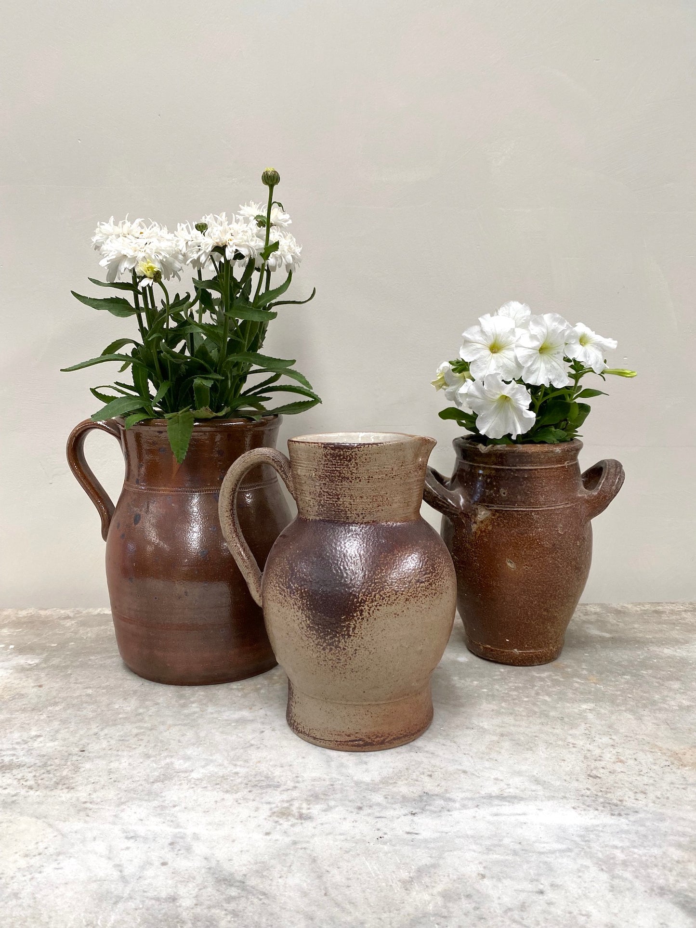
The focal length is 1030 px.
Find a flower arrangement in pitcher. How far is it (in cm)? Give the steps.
Pixel: (200, 321)
Endpoints: (175, 455), (266, 168)
Span in the image = √((266 - 175)² + (455 - 168)²) = 301 px
Physical span ≈ 25.9 cm
Depth = focal length · physical span / span in the image = 1030 · 25.9 / 301 = 88.6 cm
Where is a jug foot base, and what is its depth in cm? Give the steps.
Pixel: (203, 674)
Endpoints: (133, 673), (276, 665)
Span in the image = √((276 - 133)² + (673 - 665)²) = 143 px
Physical span ≈ 12.7 cm
Depth = focal length · physical span / span in the image = 1030 · 12.7 / 143 = 91.5 cm
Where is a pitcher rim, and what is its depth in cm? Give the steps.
Pixel: (202, 422)
Endpoints: (112, 420), (281, 420)
Span in the image = 281 - 112 = 169 px
Physical span ≈ 14.6 cm
Depth = focal length · physical span / span in the image = 1030 · 14.6 / 169 = 89.0 cm
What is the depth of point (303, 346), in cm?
105.8
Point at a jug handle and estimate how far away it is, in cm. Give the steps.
Pixel: (232, 517)
Endpoints: (254, 448), (254, 600)
Span in the image = 600 - 448 = 152 px
Physical span ≈ 12.5 cm
Depth = focal length · physical span / span in the image = 1030 · 12.5 / 152 = 84.7 cm
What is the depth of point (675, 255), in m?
1.061
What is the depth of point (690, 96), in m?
1.038
